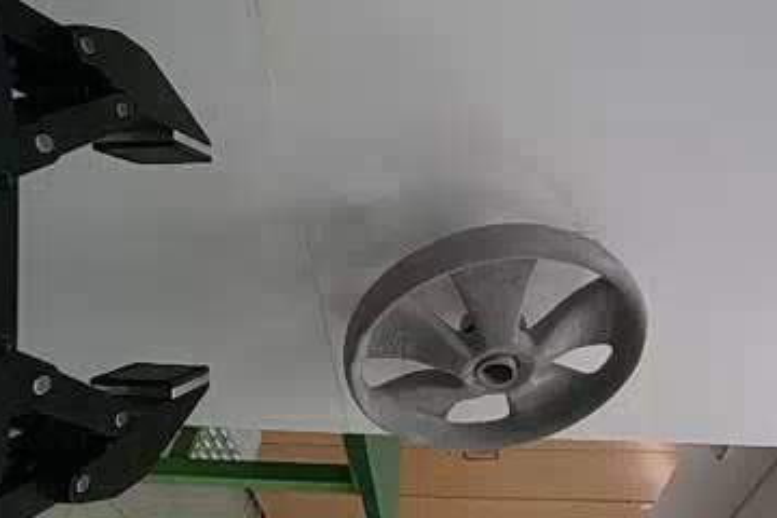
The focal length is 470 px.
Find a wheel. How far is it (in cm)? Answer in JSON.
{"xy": [497, 301], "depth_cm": 40.1}
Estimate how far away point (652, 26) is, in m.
0.346
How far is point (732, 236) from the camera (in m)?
0.468
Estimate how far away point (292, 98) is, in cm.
40.4
